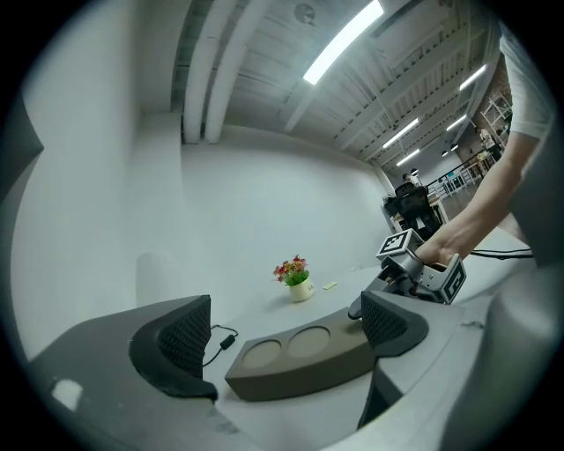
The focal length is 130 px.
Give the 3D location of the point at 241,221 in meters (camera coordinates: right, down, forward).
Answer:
(-0.375, -0.045, 1.121)

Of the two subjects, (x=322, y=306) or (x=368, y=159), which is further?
(x=368, y=159)

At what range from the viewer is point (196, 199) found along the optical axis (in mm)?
979

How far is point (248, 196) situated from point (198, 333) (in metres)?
1.253

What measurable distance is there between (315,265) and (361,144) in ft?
12.169

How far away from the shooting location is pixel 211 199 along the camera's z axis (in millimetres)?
1050

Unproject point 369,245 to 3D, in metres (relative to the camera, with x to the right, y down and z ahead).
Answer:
(1.509, 0.329, 2.103)

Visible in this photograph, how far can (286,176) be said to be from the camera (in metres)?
1.593

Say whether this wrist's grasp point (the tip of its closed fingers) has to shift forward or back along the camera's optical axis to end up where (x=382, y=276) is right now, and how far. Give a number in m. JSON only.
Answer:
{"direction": "forward", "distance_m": 0.075}

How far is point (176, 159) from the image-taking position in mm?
799

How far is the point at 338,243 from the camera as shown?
168.1 cm

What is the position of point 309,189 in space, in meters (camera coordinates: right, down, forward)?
(0.343, -0.497, 1.729)

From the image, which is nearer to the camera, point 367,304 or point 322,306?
point 367,304

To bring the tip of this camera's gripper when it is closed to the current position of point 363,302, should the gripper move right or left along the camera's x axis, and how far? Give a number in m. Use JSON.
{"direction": "right", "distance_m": 0.063}

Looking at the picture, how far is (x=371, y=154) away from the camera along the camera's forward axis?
10.672 ft

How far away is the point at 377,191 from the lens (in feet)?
10.863

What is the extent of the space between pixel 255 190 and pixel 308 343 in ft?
4.260

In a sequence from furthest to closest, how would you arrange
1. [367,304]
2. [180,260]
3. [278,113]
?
[278,113] → [180,260] → [367,304]

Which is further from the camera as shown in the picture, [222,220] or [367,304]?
[222,220]

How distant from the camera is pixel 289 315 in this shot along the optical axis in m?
0.450

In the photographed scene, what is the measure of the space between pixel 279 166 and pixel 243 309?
1587 millimetres

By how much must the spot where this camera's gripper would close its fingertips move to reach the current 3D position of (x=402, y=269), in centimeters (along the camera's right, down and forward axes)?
(16.9, 1.0, 4.6)

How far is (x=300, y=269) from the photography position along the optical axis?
1.901ft

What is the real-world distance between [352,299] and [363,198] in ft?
9.147

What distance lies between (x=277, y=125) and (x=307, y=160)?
81.6 centimetres

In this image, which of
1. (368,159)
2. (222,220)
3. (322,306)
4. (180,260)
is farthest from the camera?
(368,159)

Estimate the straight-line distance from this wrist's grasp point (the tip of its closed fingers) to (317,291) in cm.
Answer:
56.2
